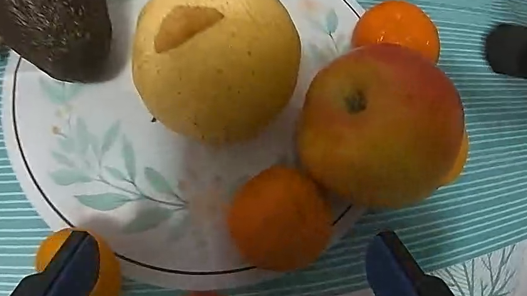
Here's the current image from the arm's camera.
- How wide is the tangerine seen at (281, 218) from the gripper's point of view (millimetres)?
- roughly 39 millimetres
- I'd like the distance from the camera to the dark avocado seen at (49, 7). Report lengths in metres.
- roughly 0.141 metres
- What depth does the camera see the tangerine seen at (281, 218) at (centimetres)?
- roughly 13.2 centimetres
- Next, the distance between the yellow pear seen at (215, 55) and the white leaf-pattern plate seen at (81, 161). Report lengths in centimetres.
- roughly 8.1 centimetres
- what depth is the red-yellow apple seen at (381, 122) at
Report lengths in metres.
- roughly 0.124 metres
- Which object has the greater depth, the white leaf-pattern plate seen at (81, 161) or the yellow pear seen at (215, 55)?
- the white leaf-pattern plate
